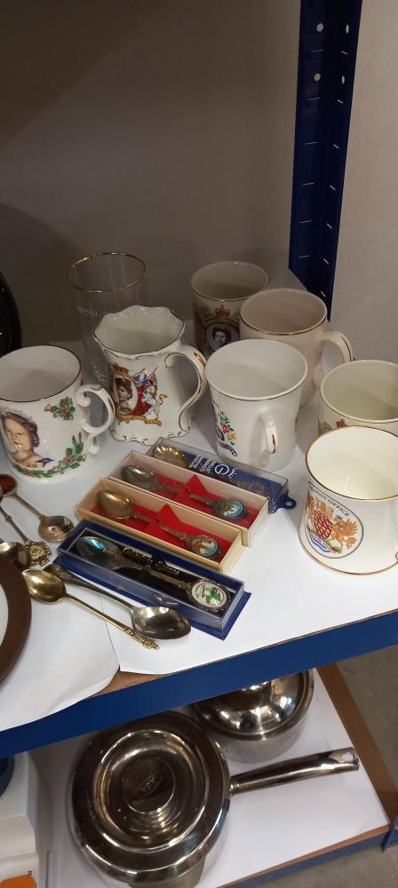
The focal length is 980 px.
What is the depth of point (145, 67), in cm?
92.3
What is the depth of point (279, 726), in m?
0.989
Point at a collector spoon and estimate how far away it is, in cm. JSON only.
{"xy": [167, 574], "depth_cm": 68.9}
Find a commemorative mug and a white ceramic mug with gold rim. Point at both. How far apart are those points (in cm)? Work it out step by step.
Commemorative mug: pixel (149, 373), depth ≈ 75.4 cm
White ceramic mug with gold rim: pixel (256, 400), depth ≈ 71.0 cm
Offset across the image ≈ 8.3 cm
Depth offset = 75.4 - 71.0 = 4.4 cm
Distance = √(offset across the image² + depth offset²) = √(8.3² + 4.4²) = 9.4 cm
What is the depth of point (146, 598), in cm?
68.5
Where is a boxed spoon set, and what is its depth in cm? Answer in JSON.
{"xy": [154, 576], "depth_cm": 68.8}
